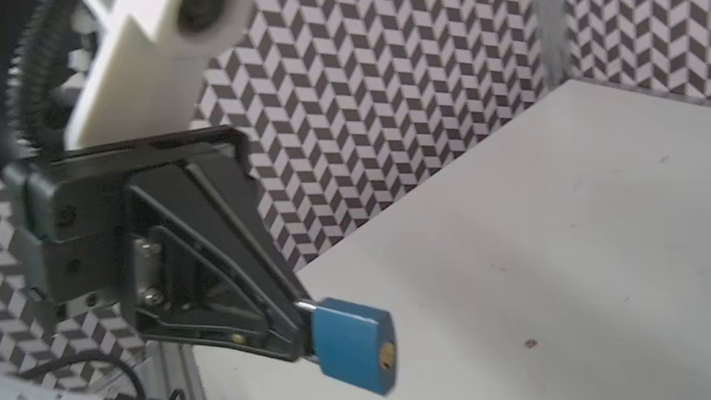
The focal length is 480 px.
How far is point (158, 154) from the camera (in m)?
0.184
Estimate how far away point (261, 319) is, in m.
0.165
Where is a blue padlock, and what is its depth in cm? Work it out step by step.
Location: (355, 340)
Opposite edges: (313, 336), (397, 355)
Span in pixels = sqrt((397 - 313)^2 + (355 - 336)^2) = 86 px
Actual span: about 2.5 cm
Distance from the camera = focal length * actual span / span in pixels = 480 * 2.5 / 86 = 14.0 cm
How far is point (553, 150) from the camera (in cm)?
67.7
